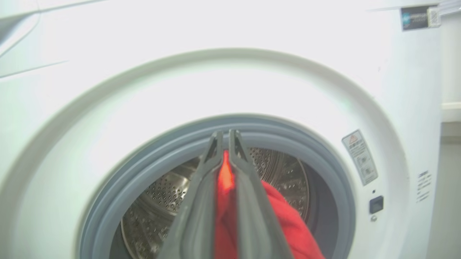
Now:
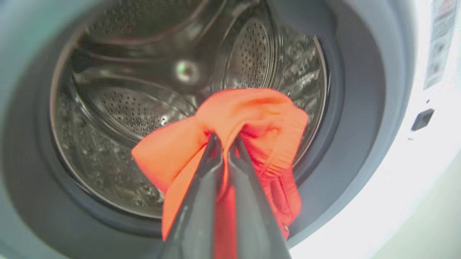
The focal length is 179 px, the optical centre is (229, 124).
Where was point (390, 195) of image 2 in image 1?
out of view
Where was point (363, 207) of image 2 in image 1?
out of view
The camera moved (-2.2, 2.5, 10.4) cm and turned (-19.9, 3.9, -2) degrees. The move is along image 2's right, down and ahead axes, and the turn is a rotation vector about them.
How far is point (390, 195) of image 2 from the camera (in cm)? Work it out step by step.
Match in image 1: out of view, so can't triangulate
Estimated depth ~ 23.7 cm
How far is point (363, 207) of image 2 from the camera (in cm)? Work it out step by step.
Match in image 1: out of view, so can't triangulate
Estimated depth ~ 24.2 cm
